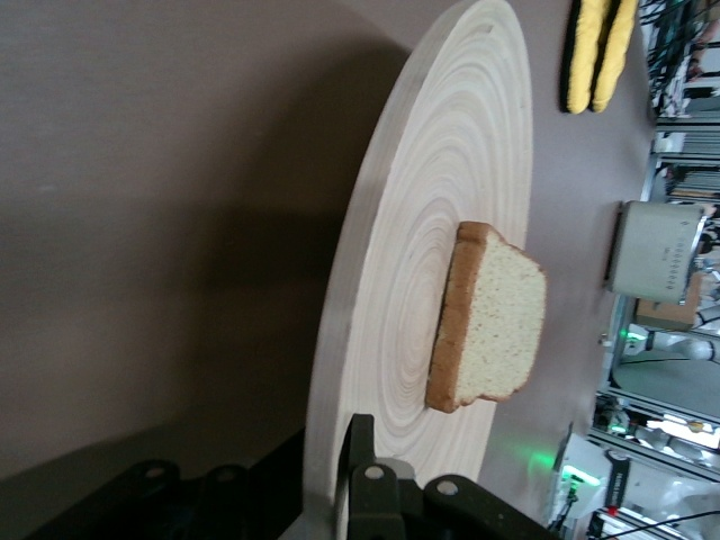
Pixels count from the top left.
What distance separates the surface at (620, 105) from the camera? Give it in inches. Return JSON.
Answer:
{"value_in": 32.5}
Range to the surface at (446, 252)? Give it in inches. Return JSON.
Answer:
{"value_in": 9.0}
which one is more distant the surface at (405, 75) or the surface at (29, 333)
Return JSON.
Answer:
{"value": "surface at (405, 75)"}
